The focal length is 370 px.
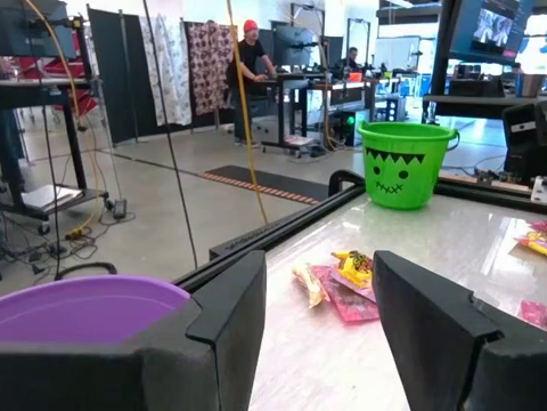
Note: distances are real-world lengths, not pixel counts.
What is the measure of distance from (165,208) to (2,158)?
3.926 feet

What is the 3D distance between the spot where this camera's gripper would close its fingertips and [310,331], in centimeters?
26.4

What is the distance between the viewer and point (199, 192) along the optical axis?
11.887ft

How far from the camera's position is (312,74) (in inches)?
186.88

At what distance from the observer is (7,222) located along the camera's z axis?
2924 millimetres

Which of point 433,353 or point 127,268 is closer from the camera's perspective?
point 433,353

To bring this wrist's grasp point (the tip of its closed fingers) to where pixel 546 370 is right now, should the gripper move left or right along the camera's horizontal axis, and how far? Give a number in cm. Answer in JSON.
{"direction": "right", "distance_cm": 1.9}

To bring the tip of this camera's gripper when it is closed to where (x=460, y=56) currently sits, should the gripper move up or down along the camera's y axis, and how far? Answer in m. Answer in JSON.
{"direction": "up", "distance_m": 0.527}

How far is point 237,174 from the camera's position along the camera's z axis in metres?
4.184

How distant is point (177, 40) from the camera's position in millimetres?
5596

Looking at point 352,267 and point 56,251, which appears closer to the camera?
point 352,267

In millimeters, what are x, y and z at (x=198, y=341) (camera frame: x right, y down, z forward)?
(-12, 21, 58)

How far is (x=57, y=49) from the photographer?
8.283 feet

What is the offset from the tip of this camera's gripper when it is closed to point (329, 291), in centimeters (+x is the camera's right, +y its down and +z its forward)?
(4.7, 7.3, 29.0)

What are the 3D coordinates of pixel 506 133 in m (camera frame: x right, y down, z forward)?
(0.345, -0.107, 0.530)

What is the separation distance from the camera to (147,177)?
13.397 feet

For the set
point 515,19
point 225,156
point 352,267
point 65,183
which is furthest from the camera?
point 225,156

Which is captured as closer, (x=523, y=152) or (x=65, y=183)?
(x=523, y=152)

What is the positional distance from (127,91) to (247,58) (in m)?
1.826

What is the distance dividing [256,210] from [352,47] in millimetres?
3172

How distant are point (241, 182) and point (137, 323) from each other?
3719 millimetres

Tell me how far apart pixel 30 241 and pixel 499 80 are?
9.617 ft

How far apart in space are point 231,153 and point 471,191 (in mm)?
4528

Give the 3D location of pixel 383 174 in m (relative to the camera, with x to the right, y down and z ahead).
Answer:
(0.188, -0.053, 0.625)

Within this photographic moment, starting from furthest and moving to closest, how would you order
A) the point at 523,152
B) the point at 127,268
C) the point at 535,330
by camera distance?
the point at 127,268, the point at 523,152, the point at 535,330

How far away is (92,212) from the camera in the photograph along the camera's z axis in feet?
10.145

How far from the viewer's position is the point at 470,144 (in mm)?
4419
